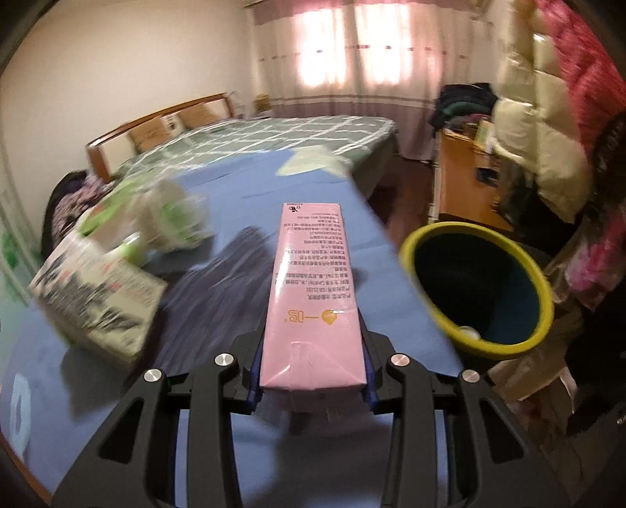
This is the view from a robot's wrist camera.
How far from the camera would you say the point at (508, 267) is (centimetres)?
approximately 29 centimetres
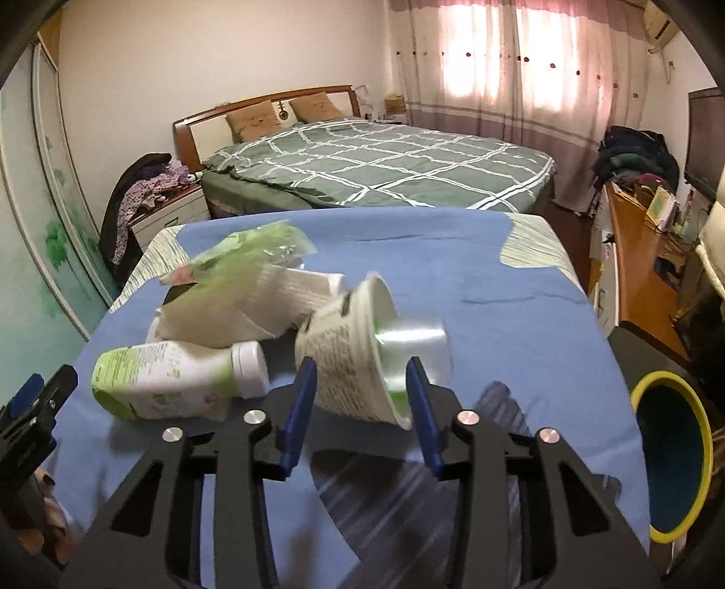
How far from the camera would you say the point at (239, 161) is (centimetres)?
approximately 157 centimetres
